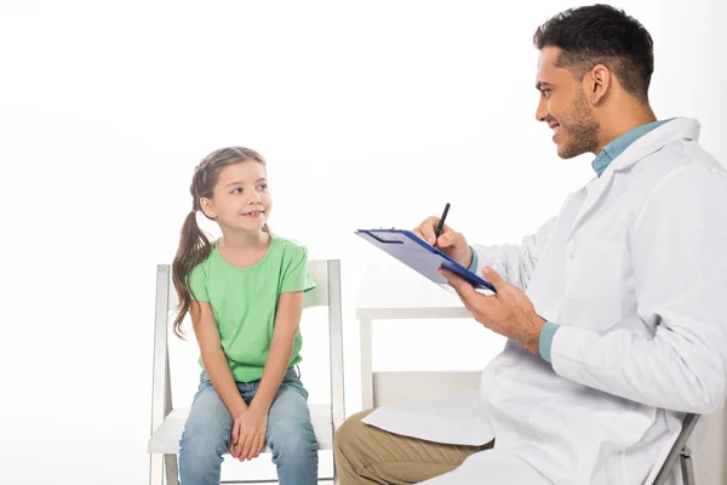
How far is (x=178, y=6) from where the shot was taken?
352 cm

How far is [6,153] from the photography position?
359 cm

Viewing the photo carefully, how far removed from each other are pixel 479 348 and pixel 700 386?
245 centimetres

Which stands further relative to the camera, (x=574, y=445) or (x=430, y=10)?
(x=430, y=10)

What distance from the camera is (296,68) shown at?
3568mm

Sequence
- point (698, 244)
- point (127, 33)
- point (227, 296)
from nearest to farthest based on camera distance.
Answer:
point (698, 244) < point (227, 296) < point (127, 33)

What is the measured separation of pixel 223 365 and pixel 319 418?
0.90 feet

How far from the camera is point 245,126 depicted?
357 cm

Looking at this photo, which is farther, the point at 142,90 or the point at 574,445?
the point at 142,90

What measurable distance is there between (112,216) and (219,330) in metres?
1.44

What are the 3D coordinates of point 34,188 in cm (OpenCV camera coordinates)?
(-130, -21, 360)

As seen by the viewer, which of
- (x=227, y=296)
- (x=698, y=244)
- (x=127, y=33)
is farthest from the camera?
(x=127, y=33)

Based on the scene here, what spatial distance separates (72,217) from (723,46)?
2.61 meters

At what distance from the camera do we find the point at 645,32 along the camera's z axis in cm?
166

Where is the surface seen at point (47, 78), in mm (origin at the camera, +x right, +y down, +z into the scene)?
(-1231, -640, 3541)

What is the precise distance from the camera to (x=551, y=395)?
1590 mm

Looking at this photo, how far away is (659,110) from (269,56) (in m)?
1.52

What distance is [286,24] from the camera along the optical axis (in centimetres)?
355

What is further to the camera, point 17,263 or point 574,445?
point 17,263

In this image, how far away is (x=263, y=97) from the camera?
356 cm

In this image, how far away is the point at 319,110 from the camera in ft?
11.8

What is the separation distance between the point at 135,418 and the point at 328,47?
1.64 m

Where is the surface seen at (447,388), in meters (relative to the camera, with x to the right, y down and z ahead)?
(0.22, 0.37, 2.33)
